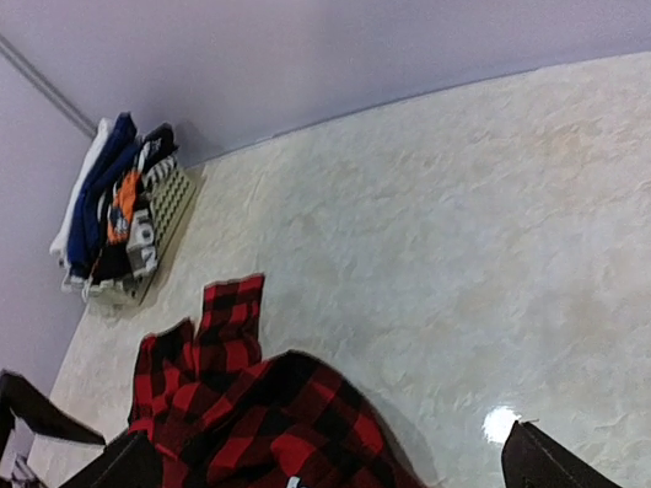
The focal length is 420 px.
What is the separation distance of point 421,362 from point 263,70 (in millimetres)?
513

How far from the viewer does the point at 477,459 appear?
28.4 cm

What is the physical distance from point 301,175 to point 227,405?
1.162 feet

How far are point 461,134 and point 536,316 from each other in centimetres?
26.0

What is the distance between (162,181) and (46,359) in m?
0.47

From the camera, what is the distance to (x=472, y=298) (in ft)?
1.21

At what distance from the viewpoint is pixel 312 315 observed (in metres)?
0.46

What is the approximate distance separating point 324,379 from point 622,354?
0.27m

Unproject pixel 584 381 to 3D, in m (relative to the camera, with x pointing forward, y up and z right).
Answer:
(0.270, -0.107, 0.200)

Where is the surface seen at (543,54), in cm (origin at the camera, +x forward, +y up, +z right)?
(47.6, 25.7, 29.6)

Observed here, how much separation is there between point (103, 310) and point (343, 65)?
2.032 feet

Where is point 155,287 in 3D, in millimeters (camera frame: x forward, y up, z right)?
(674, -74, -290)

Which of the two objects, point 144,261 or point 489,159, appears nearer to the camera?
point 489,159

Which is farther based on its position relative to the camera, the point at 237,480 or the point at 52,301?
the point at 52,301

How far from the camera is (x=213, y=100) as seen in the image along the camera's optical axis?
28.40 inches

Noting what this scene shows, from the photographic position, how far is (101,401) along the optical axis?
1.918 feet

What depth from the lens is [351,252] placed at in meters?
0.48

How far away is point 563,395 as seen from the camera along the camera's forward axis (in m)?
0.27

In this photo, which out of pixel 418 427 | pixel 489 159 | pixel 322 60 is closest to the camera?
pixel 418 427

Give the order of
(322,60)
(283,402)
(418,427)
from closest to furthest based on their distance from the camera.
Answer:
(418,427)
(283,402)
(322,60)

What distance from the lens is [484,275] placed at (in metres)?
0.37

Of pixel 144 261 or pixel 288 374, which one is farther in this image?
pixel 144 261

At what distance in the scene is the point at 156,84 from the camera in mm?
714
